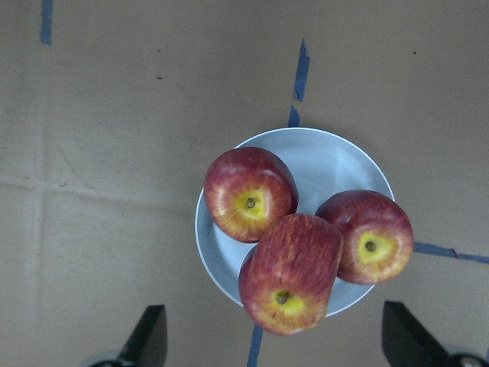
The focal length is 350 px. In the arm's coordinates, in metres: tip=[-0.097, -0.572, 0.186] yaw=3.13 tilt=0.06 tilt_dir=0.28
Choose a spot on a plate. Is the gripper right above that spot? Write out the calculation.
Plate: pixel (336, 160)
Where the gripper would land: (271, 257)
Gap right in the picture ~ 0.061 m
Gap up in the picture ~ 0.060 m
Picture right, in the arm's axes = (cos(yaw), sin(yaw)) = (cos(3.13), sin(3.13)) = (-1.000, 0.012)
Picture up, in the arm's axes = (-sin(yaw), cos(yaw)) = (-0.012, -1.000)
Move = gap right * picture right + gap up * picture up = 0.061 * (-1.000, 0.012) + 0.060 * (-0.012, -1.000) = (-0.062, -0.059) m
New position = tip + move = (-0.097, -0.572) + (-0.062, -0.059) = (-0.159, -0.631) m
Length of the move = sqrt((-0.062)**2 + (-0.059)**2) = 0.086 m
Lined up (within 0.02 m)? 0.086 >= 0.02, so no
